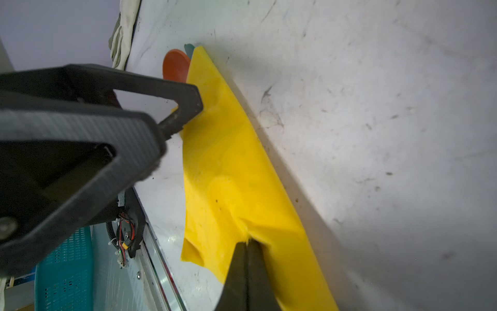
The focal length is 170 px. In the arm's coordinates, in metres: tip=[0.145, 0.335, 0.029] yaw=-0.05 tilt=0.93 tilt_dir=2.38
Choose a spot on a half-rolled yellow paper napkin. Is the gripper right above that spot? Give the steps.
Half-rolled yellow paper napkin: at (228, 175)
Spot straight below the gripper: (259, 242)
Gap right in the picture: about -0.007 m
Gap up in the picture: about 0.038 m
Picture right, in the arm's axes = (cos(yaw), sin(yaw)) = (cos(-0.05), sin(-0.05)) = (0.999, -0.050)
Picture up, in the arm's axes = (-sin(yaw), cos(yaw)) = (0.050, 0.999)
Move = gap right * picture right + gap up * picture up = -0.007 * (0.999, -0.050) + 0.038 * (0.050, 0.999) = (-0.005, 0.038) m
New position = tip + move = (0.145, 0.335) + (-0.005, 0.038) = (0.140, 0.373) m
Length of the move = sqrt((-0.005)^2 + 0.038^2) = 0.038 m
Lined up (within 0.02 m)? 0.038 >= 0.02, so no
